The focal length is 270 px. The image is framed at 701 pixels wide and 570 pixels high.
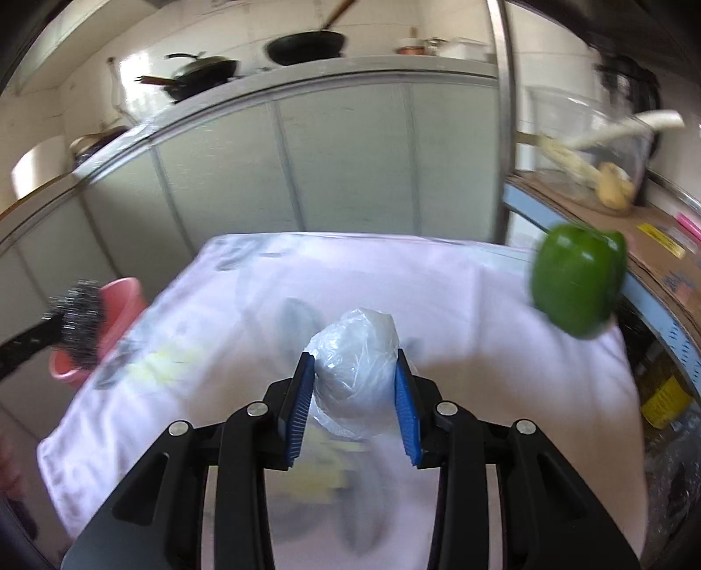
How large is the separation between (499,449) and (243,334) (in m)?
0.223

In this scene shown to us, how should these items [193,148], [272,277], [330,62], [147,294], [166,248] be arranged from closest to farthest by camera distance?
[272,277]
[330,62]
[193,148]
[166,248]
[147,294]

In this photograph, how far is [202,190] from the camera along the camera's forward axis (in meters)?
0.704

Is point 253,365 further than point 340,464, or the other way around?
point 253,365

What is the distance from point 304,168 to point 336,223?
0.216 meters

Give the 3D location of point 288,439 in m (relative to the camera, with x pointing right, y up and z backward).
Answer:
(-0.019, -0.045, -0.071)

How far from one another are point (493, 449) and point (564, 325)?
0.550ft

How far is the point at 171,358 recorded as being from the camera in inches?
8.49

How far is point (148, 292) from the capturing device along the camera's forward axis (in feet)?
2.811

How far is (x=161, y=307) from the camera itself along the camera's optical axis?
27.3 cm

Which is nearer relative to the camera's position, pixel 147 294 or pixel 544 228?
pixel 544 228

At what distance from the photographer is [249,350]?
0.706ft

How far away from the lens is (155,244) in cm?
75.7

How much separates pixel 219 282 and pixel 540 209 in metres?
0.449

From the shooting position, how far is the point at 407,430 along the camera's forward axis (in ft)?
0.265

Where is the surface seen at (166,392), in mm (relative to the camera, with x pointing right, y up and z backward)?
(-164, -91, -185)

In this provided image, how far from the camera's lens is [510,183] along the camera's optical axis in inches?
14.19
